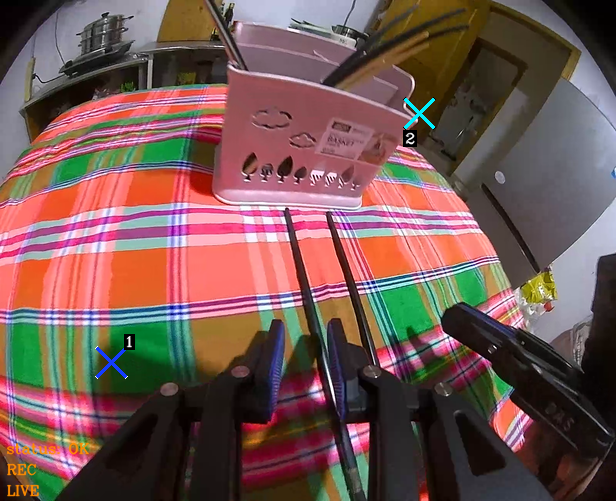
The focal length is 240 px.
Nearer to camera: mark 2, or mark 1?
Should be mark 1.
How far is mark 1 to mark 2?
Around 206.6 cm.
